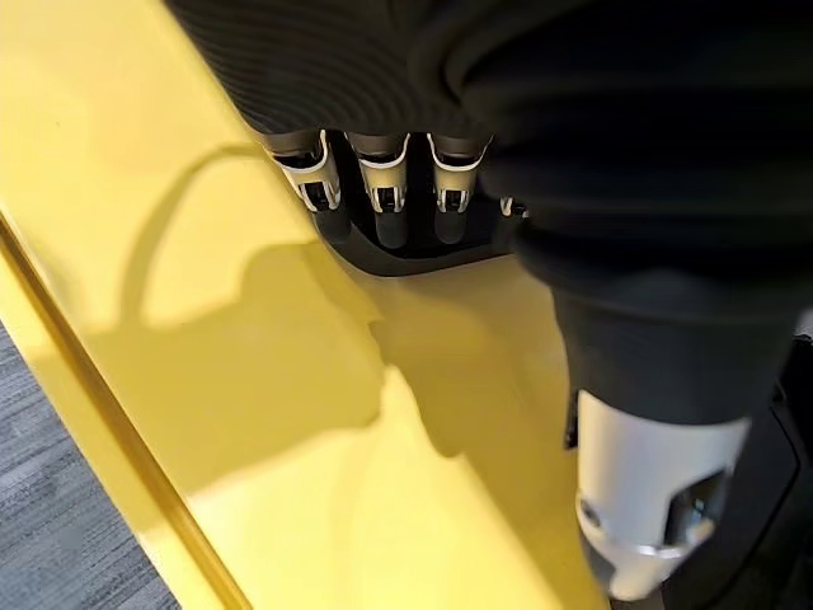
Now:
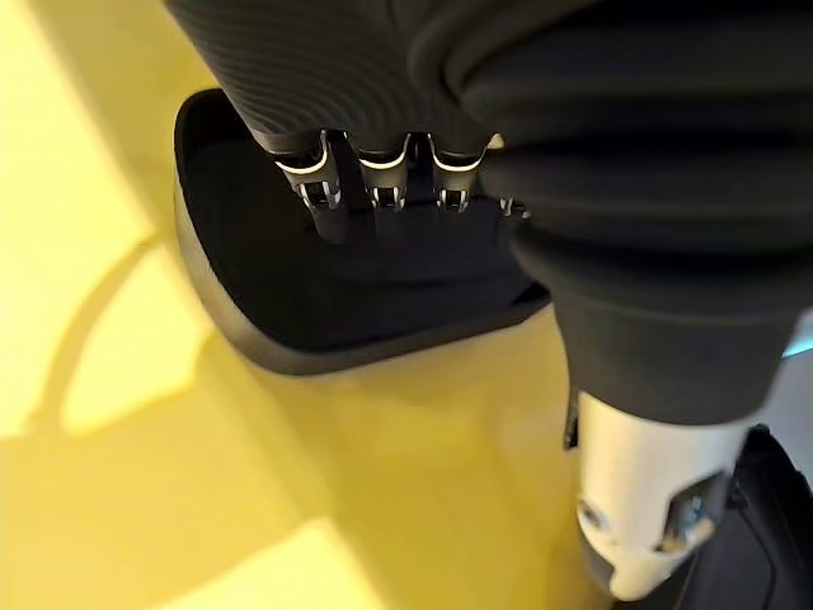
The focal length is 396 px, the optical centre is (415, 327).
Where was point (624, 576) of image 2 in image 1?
on the gripper
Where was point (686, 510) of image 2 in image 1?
on the gripper
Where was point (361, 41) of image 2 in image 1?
on the gripper
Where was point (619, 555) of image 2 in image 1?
on the gripper
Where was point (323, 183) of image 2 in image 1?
on the gripper
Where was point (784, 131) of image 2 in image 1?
on the gripper
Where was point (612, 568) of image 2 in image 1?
on the gripper
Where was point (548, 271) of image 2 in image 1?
on the gripper
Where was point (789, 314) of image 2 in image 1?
on the gripper
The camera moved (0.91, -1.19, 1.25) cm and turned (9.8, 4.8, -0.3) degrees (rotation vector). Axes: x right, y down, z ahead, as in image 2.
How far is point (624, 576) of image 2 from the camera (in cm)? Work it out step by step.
In image 1: it moves with the camera, so can't triangulate
Depth ≈ 8.3 cm
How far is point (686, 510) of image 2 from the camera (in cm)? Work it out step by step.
In image 1: it moves with the camera, so can't triangulate
Depth ≈ 7.2 cm
